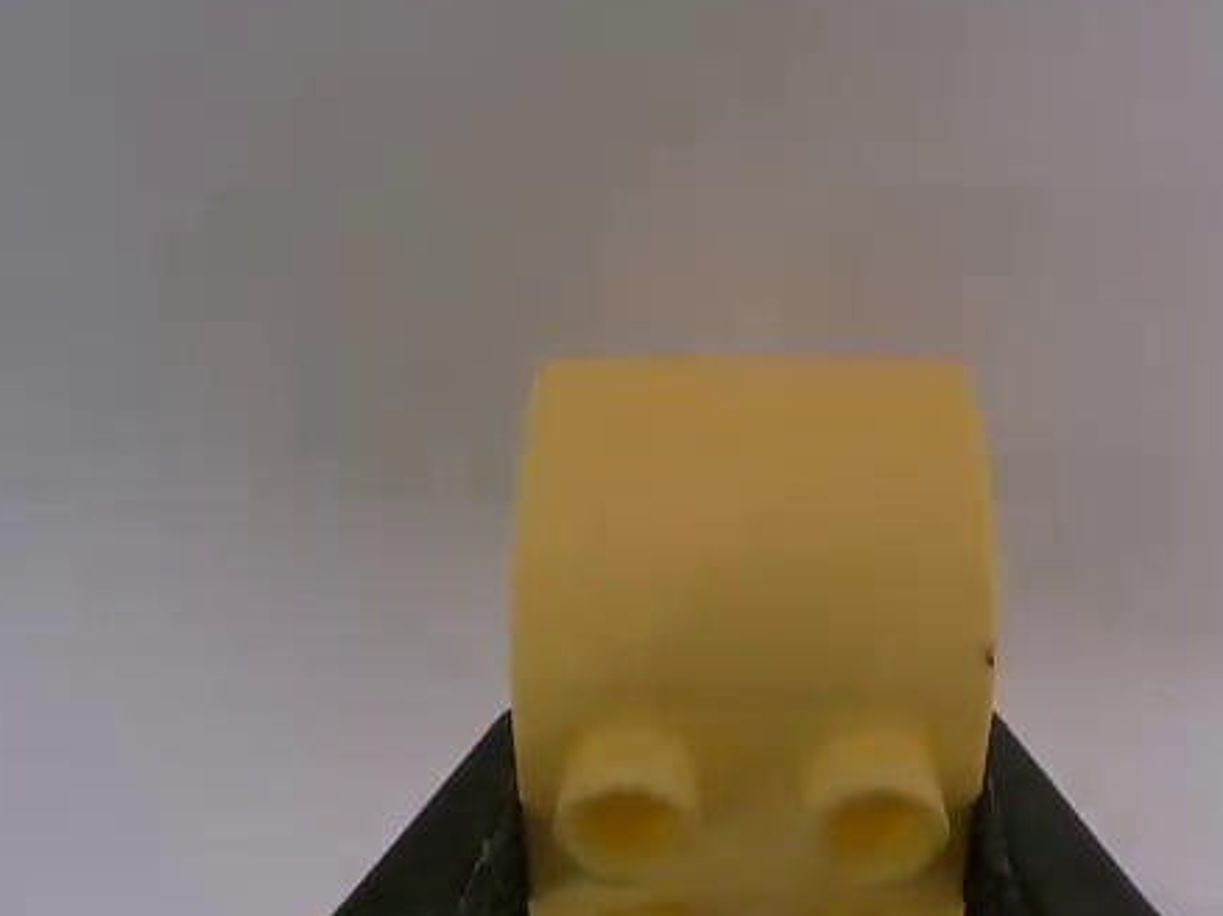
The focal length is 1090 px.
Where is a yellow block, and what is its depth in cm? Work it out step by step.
Location: (755, 596)
Edges: (512, 698), (989, 698)
Size in pixels = 989 − 512 = 477 px
Physical size ≈ 3.3 cm
Depth = focal length × physical size ÷ size in pixels = 1090 × 3.3 ÷ 477 = 7.5 cm
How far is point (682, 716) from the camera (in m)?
0.075
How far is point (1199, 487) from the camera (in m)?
0.122
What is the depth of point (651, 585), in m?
0.076
